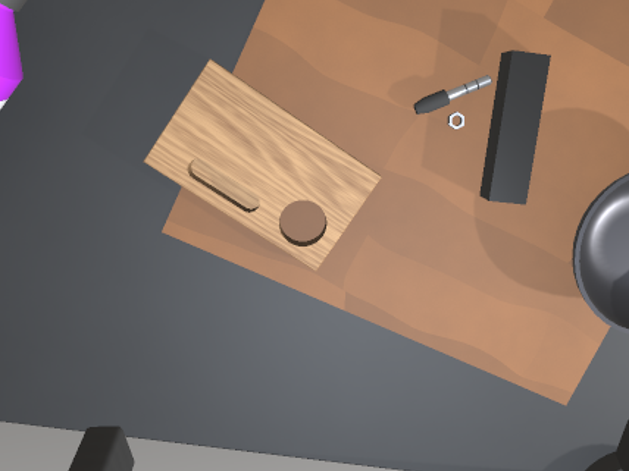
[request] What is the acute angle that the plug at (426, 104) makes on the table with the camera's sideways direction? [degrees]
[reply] 22 degrees
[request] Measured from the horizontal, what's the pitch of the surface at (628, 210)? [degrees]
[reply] 0 degrees
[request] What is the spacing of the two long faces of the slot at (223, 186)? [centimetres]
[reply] 1.3 centimetres
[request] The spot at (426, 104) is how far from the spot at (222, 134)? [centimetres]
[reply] 12.6 centimetres
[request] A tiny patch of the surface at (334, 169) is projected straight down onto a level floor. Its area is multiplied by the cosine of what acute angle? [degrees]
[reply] 0 degrees
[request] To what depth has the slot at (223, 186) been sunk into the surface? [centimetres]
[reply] 1.2 centimetres
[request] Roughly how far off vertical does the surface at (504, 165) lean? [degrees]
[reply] 90 degrees
